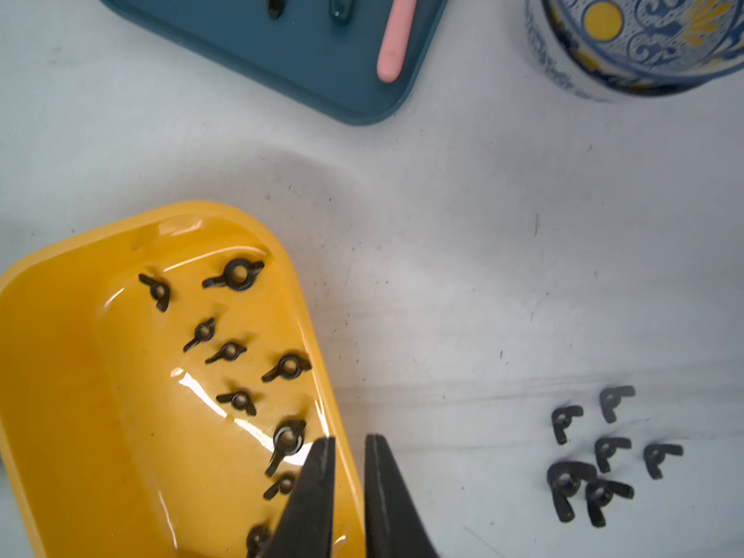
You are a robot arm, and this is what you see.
Horizontally in the frame, is the hand to the right or left of the pink handle at 392,56?

left

Which direction should the gripper move sideways to line up with the dark-blue tray at 315,60?

left

If we drive the gripper forward 130 mm, do the fingertips go past the point where they'd be even with the dark-blue tray at 315,60? True or false?

false

down or up in the image to keep the gripper away from the dark-blue tray at 315,60?

down

